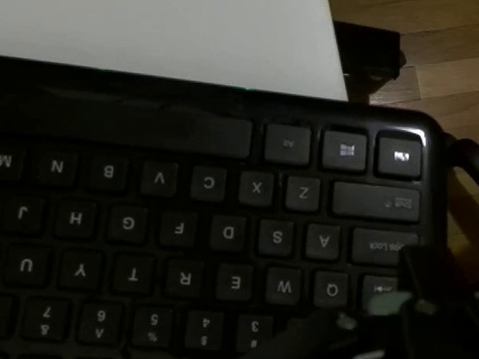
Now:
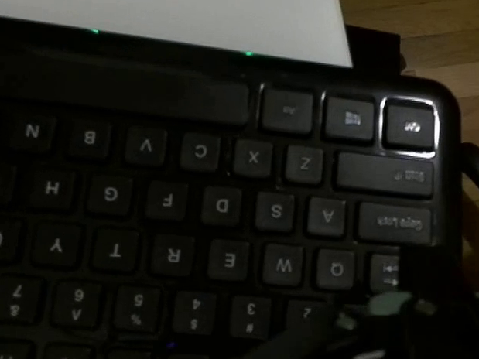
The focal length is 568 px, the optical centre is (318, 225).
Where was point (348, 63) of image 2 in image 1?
[343, 95]
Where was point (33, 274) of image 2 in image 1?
[60, 296]
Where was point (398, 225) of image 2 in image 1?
[388, 249]
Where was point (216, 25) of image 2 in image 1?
[221, 62]
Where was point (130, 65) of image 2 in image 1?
[144, 103]
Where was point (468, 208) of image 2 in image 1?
[466, 203]
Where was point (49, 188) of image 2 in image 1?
[73, 218]
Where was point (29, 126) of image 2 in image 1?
[54, 162]
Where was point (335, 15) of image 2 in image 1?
[330, 46]
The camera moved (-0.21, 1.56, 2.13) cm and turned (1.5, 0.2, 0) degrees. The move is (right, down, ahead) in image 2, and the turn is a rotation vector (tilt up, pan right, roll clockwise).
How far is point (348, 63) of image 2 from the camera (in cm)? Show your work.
Match in image 1: (343, 95)
Lens distortion: small
Without the rotation = (343, 95) rotated by (-1.5, -0.2, 0) degrees = (341, 111)
Parallax in y = 111 − 63 = 48 px
Pixels from centre = 111 − 225 = -114 px
Depth = (focal length × move down − pixels from centre × move ahead) / parallax = (568 × 1.56 − (-114) × 2.13) / 48 = (886.08 − (-242.82)) / 48 = 1128.9 / 48 = 23.5 cm
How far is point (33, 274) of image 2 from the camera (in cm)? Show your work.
Match in image 1: (60, 296)
Lens distortion: small
Without the rotation = (60, 296) rotated by (-1.5, -0.2, 0) degrees = (57, 311)
Parallax in y = 311 − 274 = 37 px
Pixels from centre = 311 − 225 = 86 px
Depth = (focal length × move down − pixels from centre × move ahead) / parallax = (568 × 1.56 − 86 × 2.13) / 37 = (886.08 − 183.18) / 37 = 702.9 / 37 = 19.0 cm
